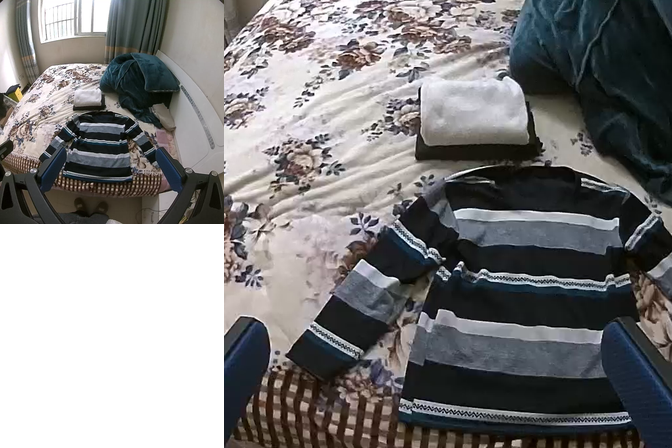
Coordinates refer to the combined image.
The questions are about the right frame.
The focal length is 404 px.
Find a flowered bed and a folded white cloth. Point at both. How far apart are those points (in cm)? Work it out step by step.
Flowered bed: at (273, 149), depth: about 98.4 cm
Folded white cloth: at (474, 113), depth: about 94.1 cm
Difference across the image: about 51.9 cm
Depth difference = 98.4 - 94.1 = 4.3 cm
Straight-line distance = sqrt(difference across the image^2 + depth difference^2) = sqrt(51.9^2 + 4.3^2) = 52.1 cm
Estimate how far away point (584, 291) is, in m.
0.739
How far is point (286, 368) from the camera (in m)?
0.656
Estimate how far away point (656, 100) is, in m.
0.908
